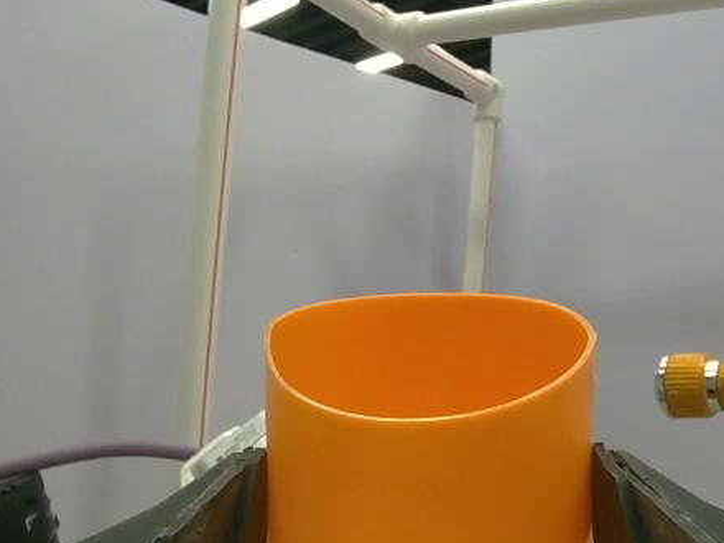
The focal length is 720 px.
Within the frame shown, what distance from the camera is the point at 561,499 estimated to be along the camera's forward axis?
0.122m

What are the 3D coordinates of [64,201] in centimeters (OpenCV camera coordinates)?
(-25.5, -6.0, 65.6)

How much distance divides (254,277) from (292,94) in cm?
20.3

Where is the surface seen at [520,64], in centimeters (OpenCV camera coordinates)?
(20.6, -26.5, 91.6)

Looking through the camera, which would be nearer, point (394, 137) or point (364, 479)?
point (364, 479)

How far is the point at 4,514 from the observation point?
0.262 m

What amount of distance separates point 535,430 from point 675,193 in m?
0.696

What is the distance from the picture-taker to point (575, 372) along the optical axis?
0.395 ft

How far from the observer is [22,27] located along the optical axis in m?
0.650

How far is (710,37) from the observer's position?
722 mm

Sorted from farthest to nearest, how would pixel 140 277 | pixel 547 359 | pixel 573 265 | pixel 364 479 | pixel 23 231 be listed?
pixel 573 265, pixel 140 277, pixel 23 231, pixel 547 359, pixel 364 479

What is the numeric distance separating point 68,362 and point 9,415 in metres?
0.062

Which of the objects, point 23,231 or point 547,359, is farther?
point 23,231

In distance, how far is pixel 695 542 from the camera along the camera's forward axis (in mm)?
79

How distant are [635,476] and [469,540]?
29mm

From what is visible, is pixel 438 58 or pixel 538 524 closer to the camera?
pixel 538 524

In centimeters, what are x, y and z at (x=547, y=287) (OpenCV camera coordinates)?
(22.5, 1.9, 84.6)

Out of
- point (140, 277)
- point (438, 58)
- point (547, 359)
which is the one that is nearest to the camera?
point (547, 359)

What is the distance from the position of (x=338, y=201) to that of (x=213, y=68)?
0.307 meters

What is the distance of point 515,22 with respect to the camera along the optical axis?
0.622 metres

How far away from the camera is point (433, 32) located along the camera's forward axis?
0.682 meters

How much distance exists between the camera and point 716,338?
2.228 feet

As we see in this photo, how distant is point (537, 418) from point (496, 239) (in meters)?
0.817
